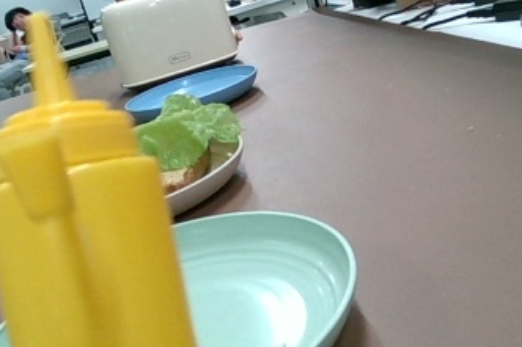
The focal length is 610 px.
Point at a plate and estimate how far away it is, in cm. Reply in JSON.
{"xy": [227, 91], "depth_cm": 81.2}
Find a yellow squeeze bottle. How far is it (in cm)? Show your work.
Location: (76, 214)
Endpoints: (1, 307), (178, 268)
Span in the image = √((178 − 1)² + (307 − 268)²) = 181 px
Real span ≈ 4.6 cm
Depth = focal length × real span ÷ span in the image = 610 × 4.6 ÷ 181 = 15.5 cm
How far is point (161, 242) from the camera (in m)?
0.158
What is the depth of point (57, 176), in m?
0.147
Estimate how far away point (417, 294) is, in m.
0.306
